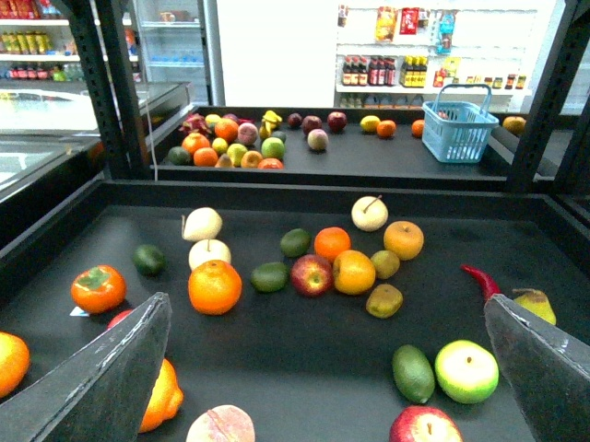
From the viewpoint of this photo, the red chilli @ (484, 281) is seventy-two centimetres away.
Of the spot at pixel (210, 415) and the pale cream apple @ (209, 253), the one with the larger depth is the pale cream apple @ (209, 253).
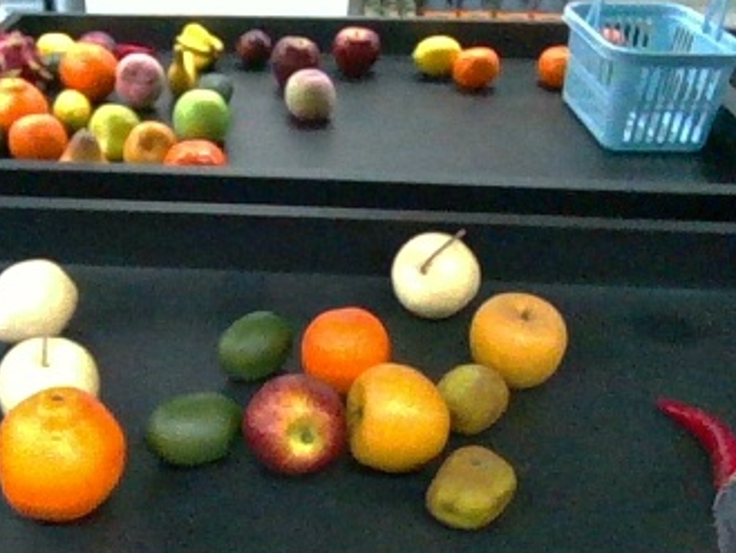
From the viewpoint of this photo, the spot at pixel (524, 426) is seventy-eight centimetres away.
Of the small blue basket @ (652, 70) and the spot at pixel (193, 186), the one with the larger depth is the small blue basket @ (652, 70).
